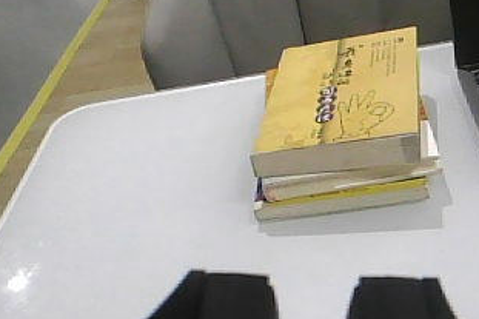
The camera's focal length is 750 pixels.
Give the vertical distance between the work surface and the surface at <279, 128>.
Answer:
2.5 inches.
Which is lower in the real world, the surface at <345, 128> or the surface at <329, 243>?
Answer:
The surface at <329, 243>.
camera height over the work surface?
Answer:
15.4 inches.
